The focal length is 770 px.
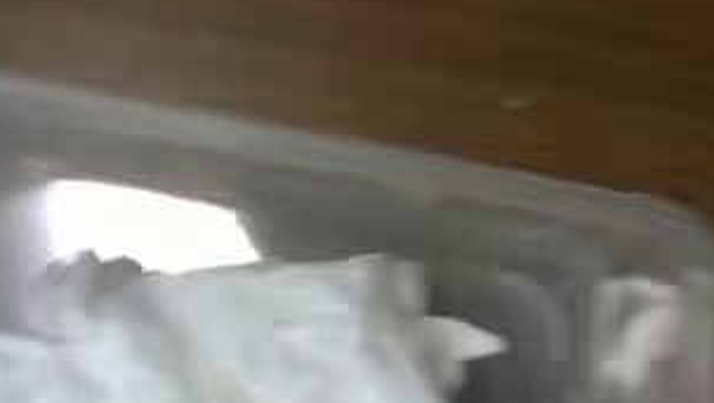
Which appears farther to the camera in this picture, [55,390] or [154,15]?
[154,15]

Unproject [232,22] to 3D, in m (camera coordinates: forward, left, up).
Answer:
(0.306, 0.045, 0.067)

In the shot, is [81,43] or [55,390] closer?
[55,390]

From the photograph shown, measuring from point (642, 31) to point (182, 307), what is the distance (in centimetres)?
19.6

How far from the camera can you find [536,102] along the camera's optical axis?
11.42 inches

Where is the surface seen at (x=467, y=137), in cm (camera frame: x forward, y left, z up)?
(29.1, -4.3, 2.4)

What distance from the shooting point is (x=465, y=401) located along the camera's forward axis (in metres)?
0.273

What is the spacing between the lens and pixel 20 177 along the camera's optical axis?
303 millimetres

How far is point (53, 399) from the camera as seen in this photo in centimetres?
25.9

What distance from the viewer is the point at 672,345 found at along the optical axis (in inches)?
10.41

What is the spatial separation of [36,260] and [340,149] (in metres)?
0.115

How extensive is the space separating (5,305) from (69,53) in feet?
0.311

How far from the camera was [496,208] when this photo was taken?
0.275 meters

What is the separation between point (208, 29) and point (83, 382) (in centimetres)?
13.5

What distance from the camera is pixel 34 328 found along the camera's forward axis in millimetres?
293

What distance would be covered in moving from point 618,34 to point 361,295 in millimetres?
145

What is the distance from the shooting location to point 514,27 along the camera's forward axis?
11.61 inches

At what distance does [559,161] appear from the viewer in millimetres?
286

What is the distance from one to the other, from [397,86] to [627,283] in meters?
0.115

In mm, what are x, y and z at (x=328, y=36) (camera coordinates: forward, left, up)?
(302, 9, 62)

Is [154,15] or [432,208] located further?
[154,15]
